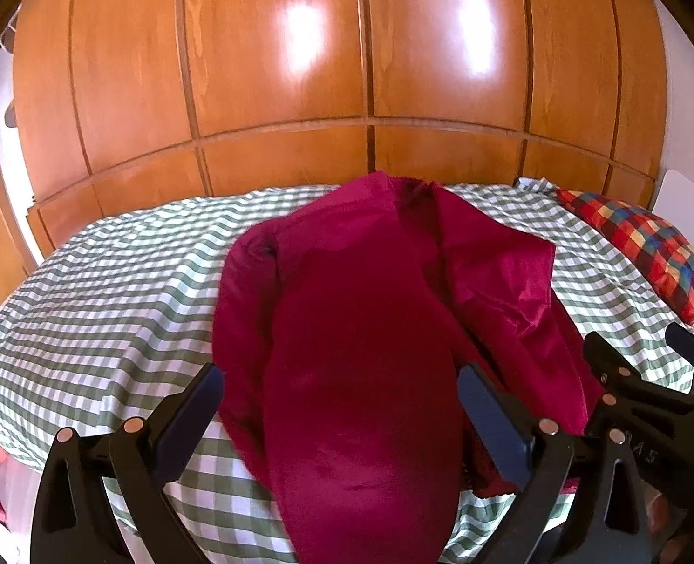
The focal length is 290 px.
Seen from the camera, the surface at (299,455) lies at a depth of 14 cm.
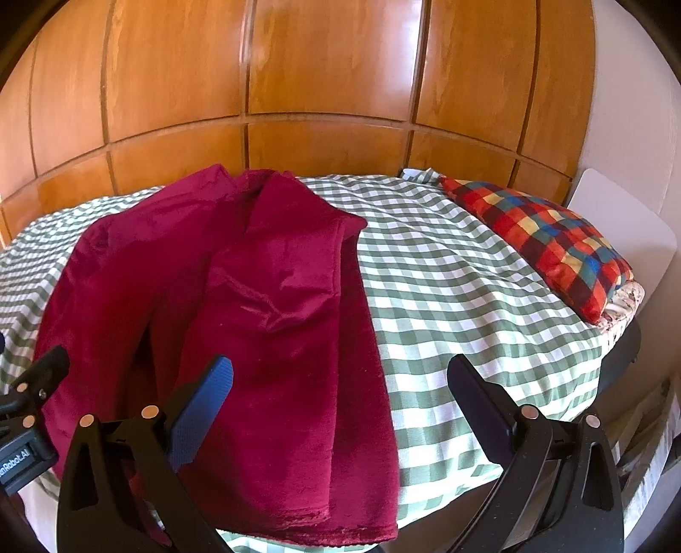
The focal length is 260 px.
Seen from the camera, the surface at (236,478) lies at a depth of 10 cm.
